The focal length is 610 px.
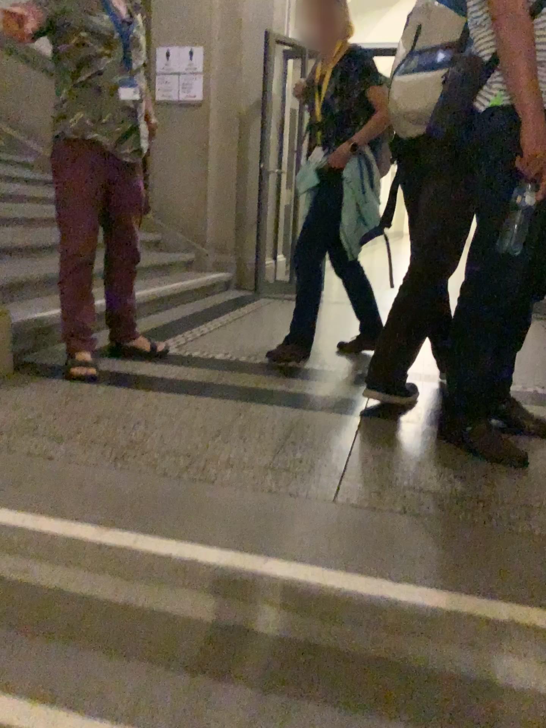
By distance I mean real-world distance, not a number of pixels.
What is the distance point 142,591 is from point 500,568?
0.73 meters

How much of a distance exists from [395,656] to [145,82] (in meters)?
2.22

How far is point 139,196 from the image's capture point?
271 cm

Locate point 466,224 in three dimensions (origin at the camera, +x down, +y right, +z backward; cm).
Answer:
(-46, 68, -212)

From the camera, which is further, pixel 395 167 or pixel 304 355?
pixel 304 355

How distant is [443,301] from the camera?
208 cm

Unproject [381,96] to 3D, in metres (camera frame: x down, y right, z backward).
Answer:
(-1.11, 0.47, -2.61)

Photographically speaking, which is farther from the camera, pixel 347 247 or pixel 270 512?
pixel 347 247

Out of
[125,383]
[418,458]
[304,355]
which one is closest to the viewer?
[418,458]

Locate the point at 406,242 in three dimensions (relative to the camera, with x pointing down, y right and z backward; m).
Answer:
(-0.52, 0.61, -2.76)

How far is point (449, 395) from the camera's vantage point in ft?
6.17

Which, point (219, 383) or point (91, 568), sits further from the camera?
point (219, 383)

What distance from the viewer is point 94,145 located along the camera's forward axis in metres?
2.38

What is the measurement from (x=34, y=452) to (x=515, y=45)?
62.8 inches

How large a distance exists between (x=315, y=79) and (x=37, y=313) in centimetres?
175

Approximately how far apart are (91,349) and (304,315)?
100 cm

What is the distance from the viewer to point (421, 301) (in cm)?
214

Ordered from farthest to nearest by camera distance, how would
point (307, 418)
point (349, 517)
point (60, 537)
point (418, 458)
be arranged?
point (307, 418) → point (418, 458) → point (349, 517) → point (60, 537)

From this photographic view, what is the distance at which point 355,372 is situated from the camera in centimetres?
262

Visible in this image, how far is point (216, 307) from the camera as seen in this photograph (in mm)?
4172

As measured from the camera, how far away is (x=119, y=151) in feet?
8.04

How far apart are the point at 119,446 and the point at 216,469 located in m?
0.30

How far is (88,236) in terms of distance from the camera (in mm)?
2477
